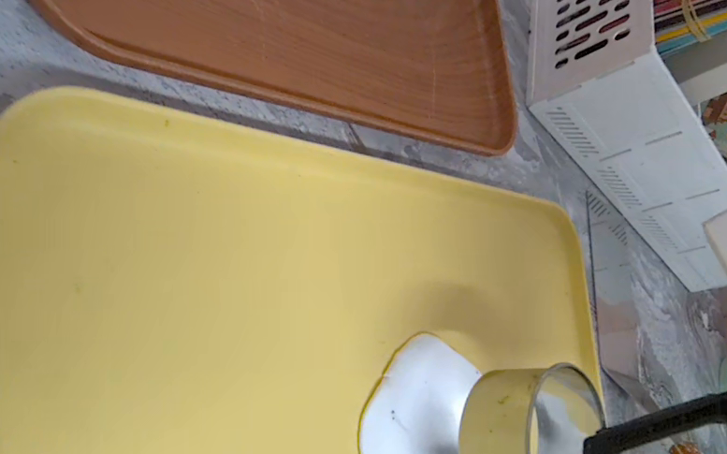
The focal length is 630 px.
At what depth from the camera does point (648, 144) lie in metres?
0.477

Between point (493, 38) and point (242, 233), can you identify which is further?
point (493, 38)

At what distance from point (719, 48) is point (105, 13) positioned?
383mm

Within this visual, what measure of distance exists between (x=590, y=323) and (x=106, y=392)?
1.092ft

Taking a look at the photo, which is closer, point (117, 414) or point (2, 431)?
point (2, 431)

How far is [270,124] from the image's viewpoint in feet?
0.907

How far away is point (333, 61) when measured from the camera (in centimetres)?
31.0

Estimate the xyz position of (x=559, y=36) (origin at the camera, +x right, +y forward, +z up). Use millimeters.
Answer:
(140, 468, 125)

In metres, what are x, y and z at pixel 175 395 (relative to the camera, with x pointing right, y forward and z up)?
(-0.065, 0.211, -0.055)

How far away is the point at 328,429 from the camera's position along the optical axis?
257mm

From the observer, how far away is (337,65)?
0.313 meters

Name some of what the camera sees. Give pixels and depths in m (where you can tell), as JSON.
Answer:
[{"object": "yellow tray", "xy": [210, 312], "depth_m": 0.230}, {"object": "flattened white dough", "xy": [409, 429], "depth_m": 0.288}, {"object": "white organizer", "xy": [617, 1], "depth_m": 0.442}, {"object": "metal ring", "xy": [501, 450]}]

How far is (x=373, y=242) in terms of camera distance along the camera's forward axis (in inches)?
11.84

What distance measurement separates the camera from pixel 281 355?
0.248 metres

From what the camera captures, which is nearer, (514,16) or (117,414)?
(117,414)

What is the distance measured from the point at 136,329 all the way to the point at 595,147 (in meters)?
0.388

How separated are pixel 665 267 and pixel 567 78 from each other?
0.253 metres

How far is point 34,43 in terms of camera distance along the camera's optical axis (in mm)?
209
